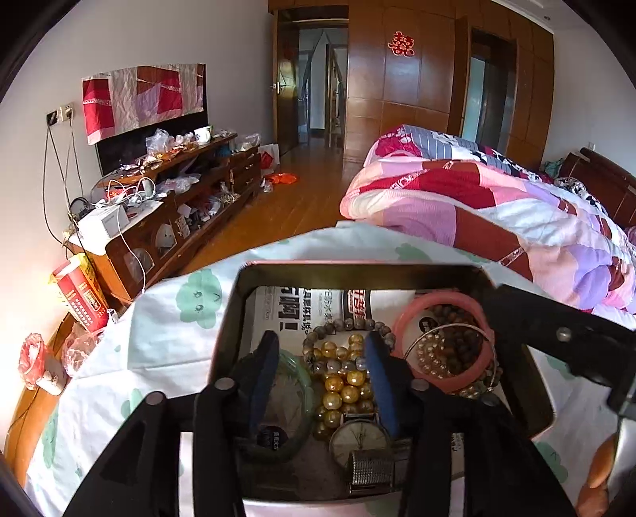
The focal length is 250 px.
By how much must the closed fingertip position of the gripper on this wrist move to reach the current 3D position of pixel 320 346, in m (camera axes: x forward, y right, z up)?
(0.031, 0.000, -0.014)

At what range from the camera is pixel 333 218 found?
5.313ft

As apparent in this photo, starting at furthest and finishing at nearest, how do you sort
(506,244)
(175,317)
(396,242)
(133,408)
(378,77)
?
(378,77) → (506,244) → (396,242) → (175,317) → (133,408)

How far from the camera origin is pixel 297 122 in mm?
3188

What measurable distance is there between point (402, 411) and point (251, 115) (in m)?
2.644

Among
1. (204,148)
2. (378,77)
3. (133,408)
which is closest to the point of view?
(133,408)

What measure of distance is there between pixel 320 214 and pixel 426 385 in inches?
64.50

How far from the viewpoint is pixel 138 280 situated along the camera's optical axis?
0.835 metres

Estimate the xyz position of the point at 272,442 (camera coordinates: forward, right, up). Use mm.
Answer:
(115, -28, -97)

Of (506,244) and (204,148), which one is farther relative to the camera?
(204,148)

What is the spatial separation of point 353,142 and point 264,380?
3037 mm

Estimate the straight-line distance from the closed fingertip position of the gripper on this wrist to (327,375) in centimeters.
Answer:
2.7

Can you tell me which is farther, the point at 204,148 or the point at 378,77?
the point at 378,77

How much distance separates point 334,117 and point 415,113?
1571 millimetres

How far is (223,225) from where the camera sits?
1.477 m

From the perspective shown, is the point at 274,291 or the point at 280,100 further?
the point at 280,100

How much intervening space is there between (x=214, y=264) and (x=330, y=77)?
407.5 cm

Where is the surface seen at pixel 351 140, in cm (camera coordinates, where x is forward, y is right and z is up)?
(262.9, 36.2, 160.0)

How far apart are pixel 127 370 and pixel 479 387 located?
0.823ft

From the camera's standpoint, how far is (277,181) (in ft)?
6.814

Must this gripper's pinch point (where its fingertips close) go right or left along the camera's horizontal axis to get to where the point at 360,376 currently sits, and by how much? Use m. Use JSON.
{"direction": "right", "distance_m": 0.024}

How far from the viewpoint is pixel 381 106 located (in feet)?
7.340

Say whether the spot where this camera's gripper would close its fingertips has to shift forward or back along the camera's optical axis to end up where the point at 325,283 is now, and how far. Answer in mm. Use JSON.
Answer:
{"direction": "forward", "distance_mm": 62}

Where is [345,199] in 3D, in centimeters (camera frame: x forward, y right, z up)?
(78.9, 8.0, 24.8)

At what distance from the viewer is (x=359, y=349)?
0.501 feet

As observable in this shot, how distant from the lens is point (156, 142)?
0.895 m

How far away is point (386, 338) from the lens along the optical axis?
6.41 inches
